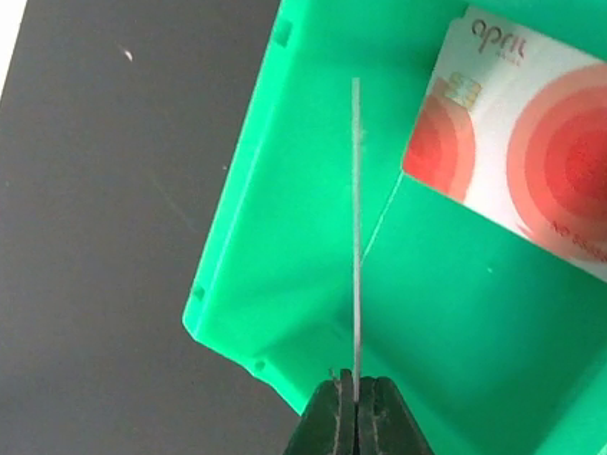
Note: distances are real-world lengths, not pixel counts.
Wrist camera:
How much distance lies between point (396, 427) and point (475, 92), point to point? 12.5 centimeters.
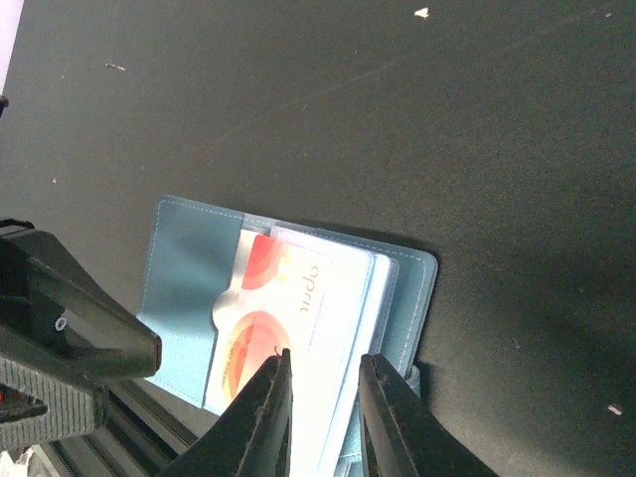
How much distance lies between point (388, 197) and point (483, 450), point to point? 9.7 centimeters.
